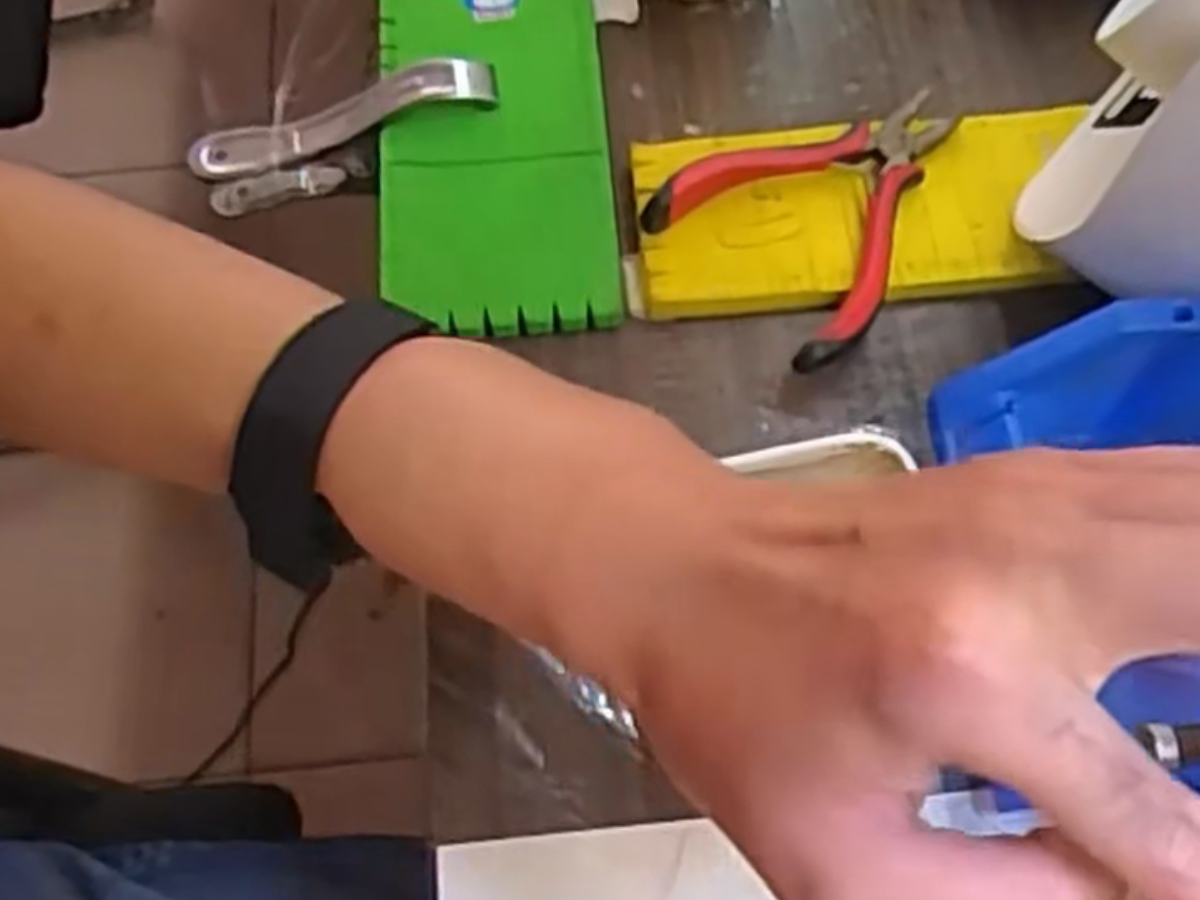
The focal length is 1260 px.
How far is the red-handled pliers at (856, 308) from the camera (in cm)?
43.5
